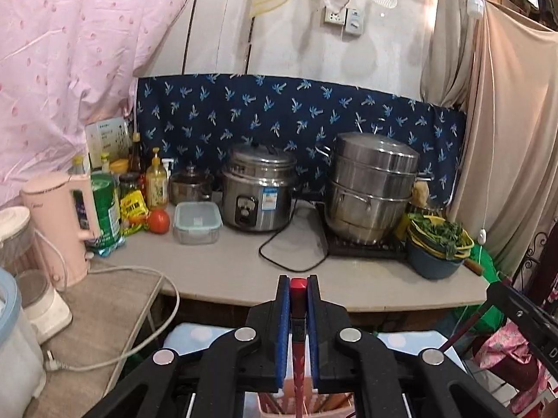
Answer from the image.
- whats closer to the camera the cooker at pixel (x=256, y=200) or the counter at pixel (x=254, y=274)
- The counter is closest.
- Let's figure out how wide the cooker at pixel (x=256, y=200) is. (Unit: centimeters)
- Something like 23.1 centimeters.
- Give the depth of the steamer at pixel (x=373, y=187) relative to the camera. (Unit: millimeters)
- About 743 millimeters.
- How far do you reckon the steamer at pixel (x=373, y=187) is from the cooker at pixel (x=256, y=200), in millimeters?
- Around 356 millimeters.
